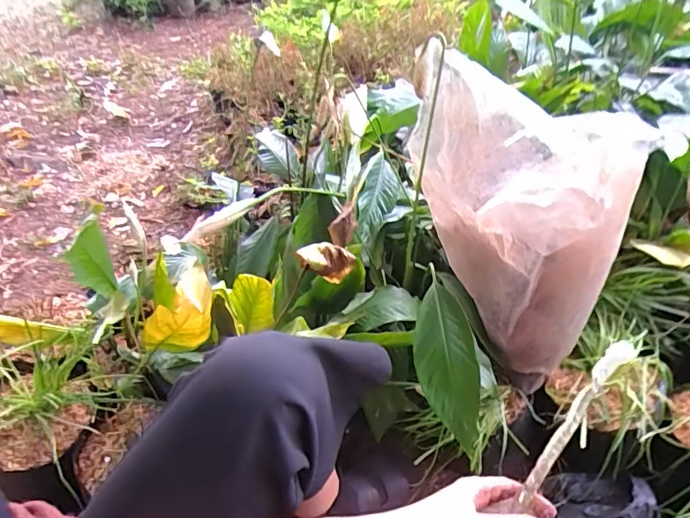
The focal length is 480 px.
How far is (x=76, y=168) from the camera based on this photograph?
5.182ft

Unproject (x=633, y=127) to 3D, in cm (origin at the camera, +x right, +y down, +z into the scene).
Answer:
(25.3, -11.5, 42.1)

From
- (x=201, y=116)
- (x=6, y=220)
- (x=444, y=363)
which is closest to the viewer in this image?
(x=444, y=363)

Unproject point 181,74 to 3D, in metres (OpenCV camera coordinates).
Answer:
(-0.763, -0.858, 2.213)

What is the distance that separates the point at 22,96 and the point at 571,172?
2.64 meters

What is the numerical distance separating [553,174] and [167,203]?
1.17 m

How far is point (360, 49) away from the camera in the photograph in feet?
5.01

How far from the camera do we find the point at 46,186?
4.872 ft

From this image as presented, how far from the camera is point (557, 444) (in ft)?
1.33

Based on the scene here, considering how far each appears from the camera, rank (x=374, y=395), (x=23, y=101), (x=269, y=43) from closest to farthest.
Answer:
(x=374, y=395) < (x=269, y=43) < (x=23, y=101)

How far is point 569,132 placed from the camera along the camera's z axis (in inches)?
18.21

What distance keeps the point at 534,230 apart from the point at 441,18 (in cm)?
128.7

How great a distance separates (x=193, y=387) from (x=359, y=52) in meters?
1.39

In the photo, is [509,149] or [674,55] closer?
[509,149]

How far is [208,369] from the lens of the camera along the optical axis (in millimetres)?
385

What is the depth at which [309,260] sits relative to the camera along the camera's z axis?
1.630 ft

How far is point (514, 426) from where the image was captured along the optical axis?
66.4cm

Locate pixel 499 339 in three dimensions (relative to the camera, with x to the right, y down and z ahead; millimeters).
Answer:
(198, 104, 617)

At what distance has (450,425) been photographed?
1.795ft

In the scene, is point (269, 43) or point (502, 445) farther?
point (269, 43)

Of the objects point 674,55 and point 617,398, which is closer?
point 617,398

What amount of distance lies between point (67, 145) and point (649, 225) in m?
1.83

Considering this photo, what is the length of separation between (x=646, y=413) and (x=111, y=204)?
4.510 ft
